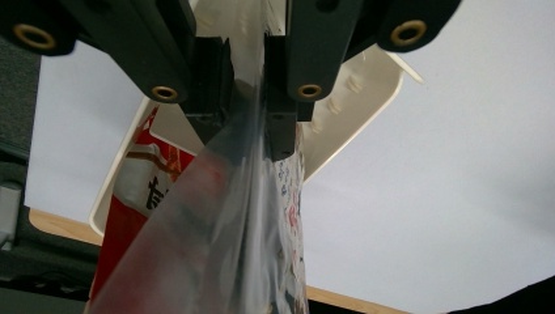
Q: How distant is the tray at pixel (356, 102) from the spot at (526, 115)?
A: around 0.192 m
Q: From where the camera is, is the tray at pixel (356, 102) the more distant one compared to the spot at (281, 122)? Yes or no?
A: yes
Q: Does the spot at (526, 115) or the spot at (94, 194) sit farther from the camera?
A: the spot at (94, 194)
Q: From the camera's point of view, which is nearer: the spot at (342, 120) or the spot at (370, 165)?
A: the spot at (342, 120)
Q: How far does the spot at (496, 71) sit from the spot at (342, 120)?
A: around 0.148 m
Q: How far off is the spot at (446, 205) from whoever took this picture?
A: around 0.363 m
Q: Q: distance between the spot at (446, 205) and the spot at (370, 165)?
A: around 0.136 m
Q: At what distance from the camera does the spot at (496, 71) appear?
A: around 0.250 m
